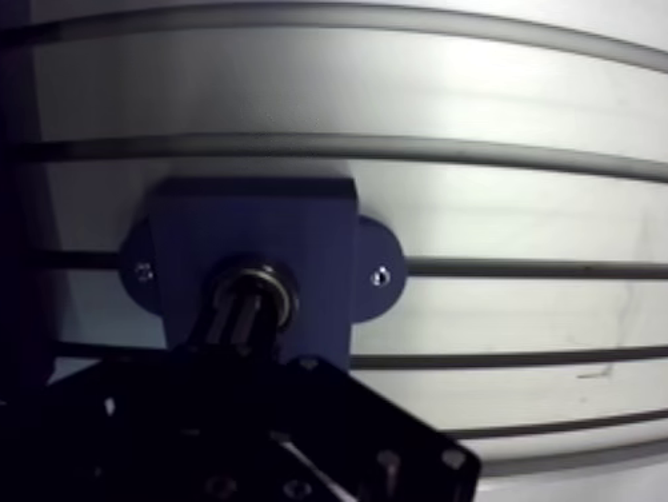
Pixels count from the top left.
Find the depth of the surface at 559,387. In metres, please. Just the number.

0.244

Find the depth of the surface at 88,359. In metres, please. Just the number.

0.229

Find the depth of the surface at 540,378. In metres, please. Just the number.

0.241

Find the depth of the surface at 40,230. In metres, please. Just the number.

0.201

